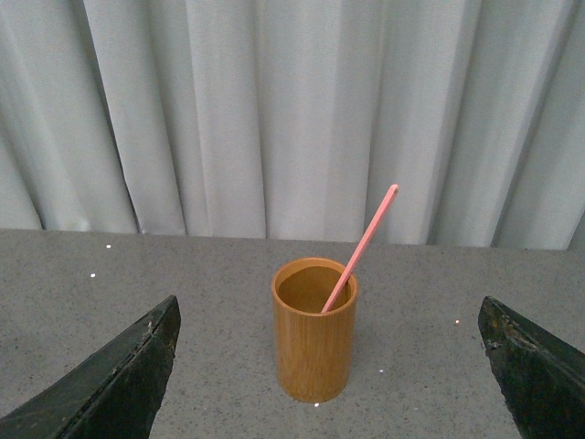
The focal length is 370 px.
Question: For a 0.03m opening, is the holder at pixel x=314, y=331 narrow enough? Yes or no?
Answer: No

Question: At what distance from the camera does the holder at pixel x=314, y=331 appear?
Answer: Somewhere near 32.2cm.

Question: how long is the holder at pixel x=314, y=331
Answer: It comes to about 14.9cm.

